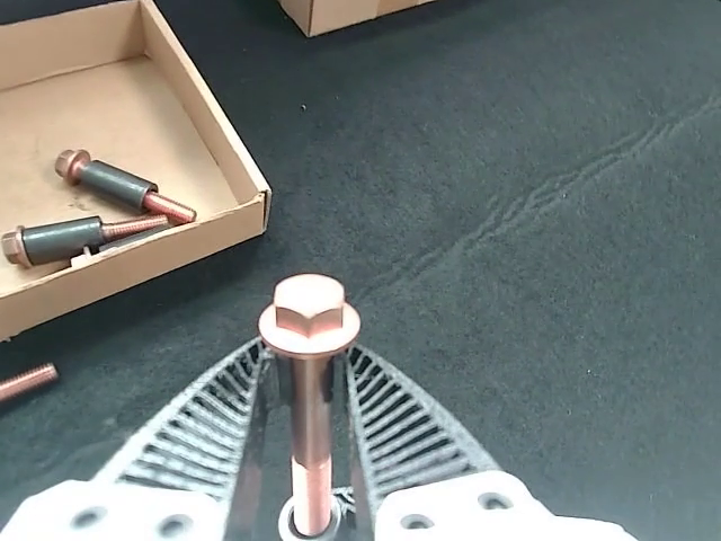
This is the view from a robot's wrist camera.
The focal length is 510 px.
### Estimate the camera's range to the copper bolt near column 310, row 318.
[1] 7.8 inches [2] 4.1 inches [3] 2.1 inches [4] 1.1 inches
[2]

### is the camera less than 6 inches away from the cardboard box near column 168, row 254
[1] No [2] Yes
[1]

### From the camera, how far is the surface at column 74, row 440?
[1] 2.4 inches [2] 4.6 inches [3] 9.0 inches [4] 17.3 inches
[3]

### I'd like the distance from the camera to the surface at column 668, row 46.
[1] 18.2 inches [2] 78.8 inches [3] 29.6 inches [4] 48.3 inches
[1]

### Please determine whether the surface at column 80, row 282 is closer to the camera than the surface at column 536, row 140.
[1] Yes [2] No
[1]

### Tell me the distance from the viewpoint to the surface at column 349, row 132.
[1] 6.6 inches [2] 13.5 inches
[2]

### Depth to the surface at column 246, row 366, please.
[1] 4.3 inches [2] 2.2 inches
[1]

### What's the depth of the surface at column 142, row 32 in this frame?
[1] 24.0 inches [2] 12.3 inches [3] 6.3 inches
[2]

